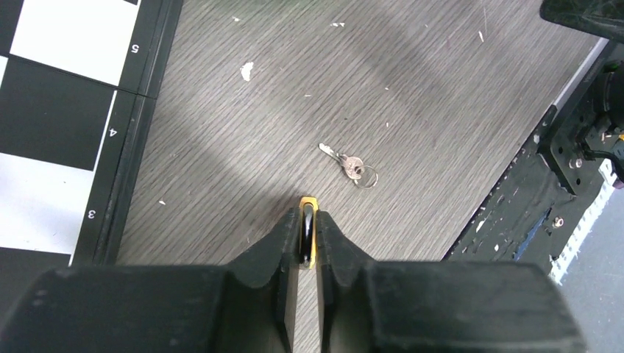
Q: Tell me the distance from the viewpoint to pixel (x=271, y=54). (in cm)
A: Close to 17.9cm.
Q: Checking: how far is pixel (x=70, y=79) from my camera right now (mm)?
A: Somewhere near 127mm.
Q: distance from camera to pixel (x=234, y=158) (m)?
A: 0.175m.
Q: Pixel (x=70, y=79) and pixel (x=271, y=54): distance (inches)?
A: ~3.8in
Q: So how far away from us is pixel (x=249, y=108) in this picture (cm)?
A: Roughly 17.6cm from the viewpoint.
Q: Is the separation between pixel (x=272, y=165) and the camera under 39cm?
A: Yep
